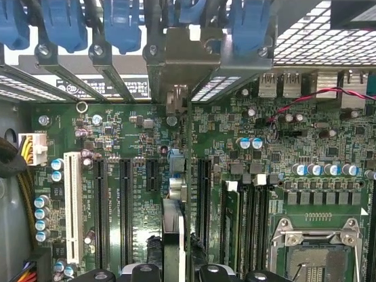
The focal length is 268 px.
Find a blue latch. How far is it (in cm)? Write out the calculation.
Location: (64, 25)
Opposite edges: (46, 28), (84, 18)
Span in pixels = √((84 − 46)² + (28 − 18)²) = 39 px
Actual span ≈ 1.2 cm
Depth = focal length × actual span ÷ span in pixels = 268 × 1.2 ÷ 39 = 8.2 cm
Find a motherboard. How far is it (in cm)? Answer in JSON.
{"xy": [133, 139], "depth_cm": 21.0}
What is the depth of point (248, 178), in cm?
19.9
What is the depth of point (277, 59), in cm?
15.9
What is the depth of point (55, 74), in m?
0.12
